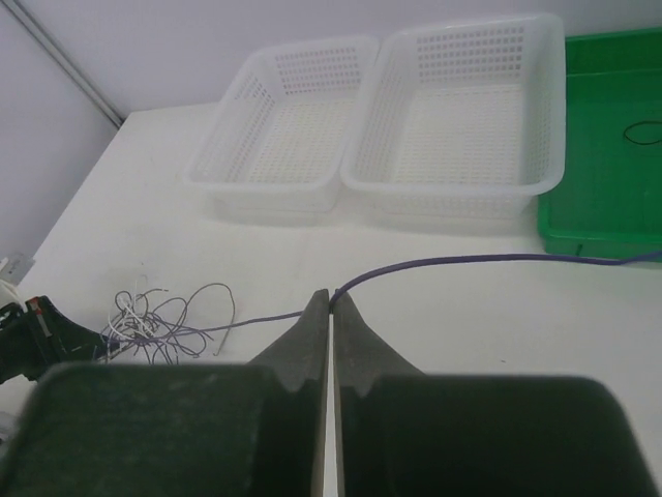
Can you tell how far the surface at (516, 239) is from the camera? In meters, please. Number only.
0.554
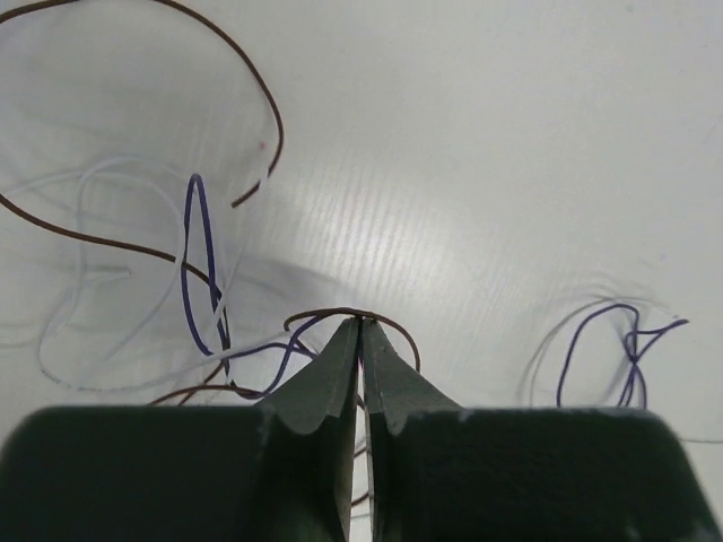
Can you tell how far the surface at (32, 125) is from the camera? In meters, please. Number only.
0.148
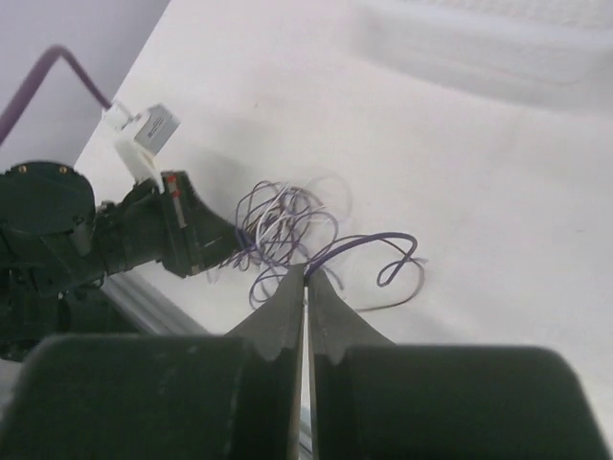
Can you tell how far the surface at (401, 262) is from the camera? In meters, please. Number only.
0.372
